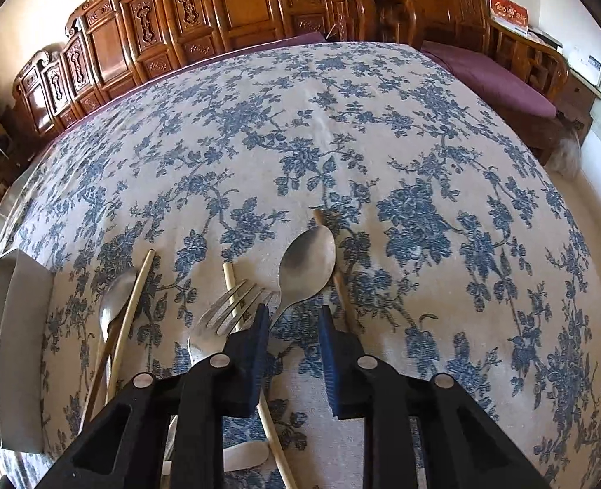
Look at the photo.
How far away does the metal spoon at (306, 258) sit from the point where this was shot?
14.8 cm.
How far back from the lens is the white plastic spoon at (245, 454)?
9.4 cm.
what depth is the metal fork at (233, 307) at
14.0 cm.
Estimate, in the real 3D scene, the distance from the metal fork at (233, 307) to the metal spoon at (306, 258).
5.2 cm.
